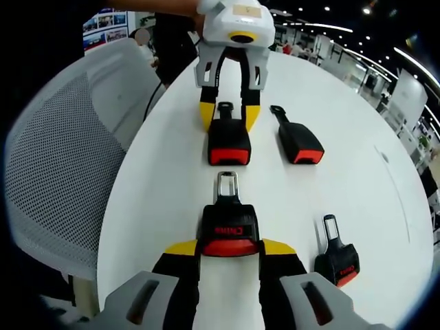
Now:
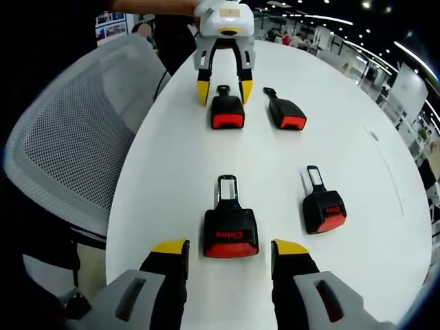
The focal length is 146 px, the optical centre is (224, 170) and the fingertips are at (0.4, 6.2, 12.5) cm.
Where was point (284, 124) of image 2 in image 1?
[298, 159]
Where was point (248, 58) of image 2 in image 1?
[258, 76]
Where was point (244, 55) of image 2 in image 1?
[254, 72]
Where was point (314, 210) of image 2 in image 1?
[328, 271]
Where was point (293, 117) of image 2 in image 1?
[309, 151]
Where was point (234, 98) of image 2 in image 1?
[238, 123]
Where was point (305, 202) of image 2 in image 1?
[318, 261]
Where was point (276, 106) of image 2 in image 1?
[287, 133]
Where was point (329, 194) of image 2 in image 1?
[345, 252]
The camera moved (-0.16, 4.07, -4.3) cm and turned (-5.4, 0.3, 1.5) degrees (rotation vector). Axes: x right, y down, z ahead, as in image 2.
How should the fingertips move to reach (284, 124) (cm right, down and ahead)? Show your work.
Match in image 1: (298, 159)
Lens distortion: too large to triangulate
Depth ~ 21.8 cm
Right of the camera ~ 9.9 cm
Down from the camera ~ -7.6 cm
From the fingertips = (right, down, depth) - fingertips = (9.9, -7.6, 21.8) - (0.4, 6.2, 12.5) = (9.5, -13.8, 9.3) cm
If I closed now, would that point be between the fingertips? no
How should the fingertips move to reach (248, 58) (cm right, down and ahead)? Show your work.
Match in image 1: (258, 76)
Lens distortion: too large to triangulate
Depth ~ 19.3 cm
Right of the camera ~ 4.0 cm
Down from the camera ~ -19.3 cm
From the fingertips = (right, down, depth) - fingertips = (4.0, -19.3, 19.3) - (0.4, 6.2, 12.5) = (3.6, -25.5, 6.8) cm
If I closed now, would that point be between the fingertips? no
